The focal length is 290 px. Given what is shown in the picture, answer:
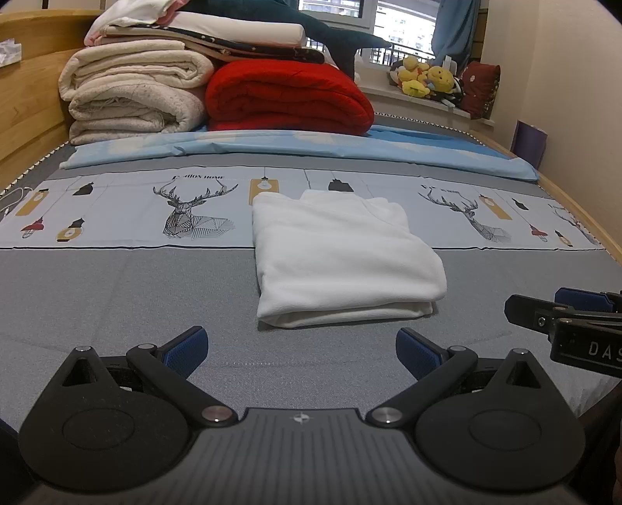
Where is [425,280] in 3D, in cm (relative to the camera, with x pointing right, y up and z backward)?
(15.1, -2.4, -33.9)

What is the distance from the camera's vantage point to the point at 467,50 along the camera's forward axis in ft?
4.717

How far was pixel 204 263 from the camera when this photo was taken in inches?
15.40

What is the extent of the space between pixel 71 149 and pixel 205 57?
562 millimetres

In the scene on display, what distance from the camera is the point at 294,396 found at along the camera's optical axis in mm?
260

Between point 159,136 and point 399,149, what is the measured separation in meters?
0.746

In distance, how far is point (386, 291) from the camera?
329mm

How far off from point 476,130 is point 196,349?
1.830 metres

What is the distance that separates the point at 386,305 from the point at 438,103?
146.4 centimetres

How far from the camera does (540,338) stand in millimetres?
319

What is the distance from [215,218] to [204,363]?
0.276 m

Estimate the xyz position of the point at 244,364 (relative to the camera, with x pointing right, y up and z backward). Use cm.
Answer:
(-6.0, -10.6, -28.1)

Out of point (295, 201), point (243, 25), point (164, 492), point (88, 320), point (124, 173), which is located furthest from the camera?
point (243, 25)

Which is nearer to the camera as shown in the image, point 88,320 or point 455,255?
point 88,320

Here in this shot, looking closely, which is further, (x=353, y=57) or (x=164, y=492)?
(x=353, y=57)

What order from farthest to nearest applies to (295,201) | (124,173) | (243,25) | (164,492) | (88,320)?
(243,25), (124,173), (295,201), (88,320), (164,492)

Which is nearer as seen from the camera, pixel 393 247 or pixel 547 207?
pixel 393 247

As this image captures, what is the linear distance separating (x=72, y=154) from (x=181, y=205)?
0.599 m

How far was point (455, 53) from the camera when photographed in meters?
1.422

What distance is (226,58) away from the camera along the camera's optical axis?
2.562ft

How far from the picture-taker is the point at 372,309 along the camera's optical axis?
1.097 feet

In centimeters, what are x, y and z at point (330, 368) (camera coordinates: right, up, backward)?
(2.8, -11.1, -28.7)

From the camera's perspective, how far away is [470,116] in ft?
4.303
